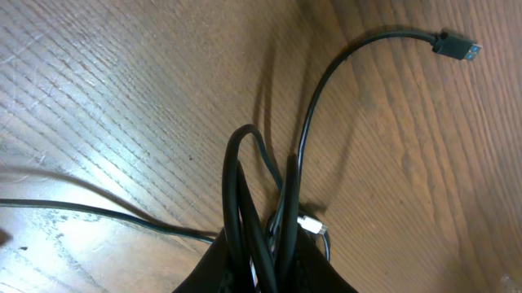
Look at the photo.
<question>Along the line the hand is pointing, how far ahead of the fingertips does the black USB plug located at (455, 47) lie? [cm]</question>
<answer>14.7cm.</answer>
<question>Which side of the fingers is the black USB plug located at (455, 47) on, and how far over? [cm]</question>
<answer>15.1cm right.</answer>
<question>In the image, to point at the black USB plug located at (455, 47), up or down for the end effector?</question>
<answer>Up.</answer>
